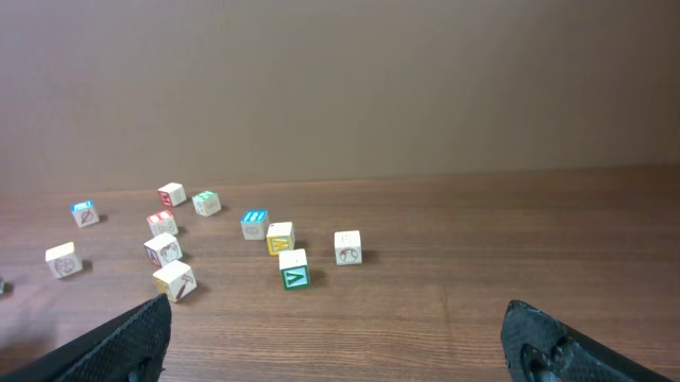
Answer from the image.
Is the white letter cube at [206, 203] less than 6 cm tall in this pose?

yep

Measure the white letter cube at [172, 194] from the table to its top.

approx. 2.9 cm

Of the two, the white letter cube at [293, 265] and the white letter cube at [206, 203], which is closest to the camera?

the white letter cube at [293, 265]

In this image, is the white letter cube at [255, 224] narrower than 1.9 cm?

nope

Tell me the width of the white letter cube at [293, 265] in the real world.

approx. 2.9 cm

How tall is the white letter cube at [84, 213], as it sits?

approx. 3.0 cm

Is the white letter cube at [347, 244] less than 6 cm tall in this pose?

yep

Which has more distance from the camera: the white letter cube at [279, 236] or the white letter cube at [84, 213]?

the white letter cube at [84, 213]

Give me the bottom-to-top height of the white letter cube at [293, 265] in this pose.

approx. 3.1 cm

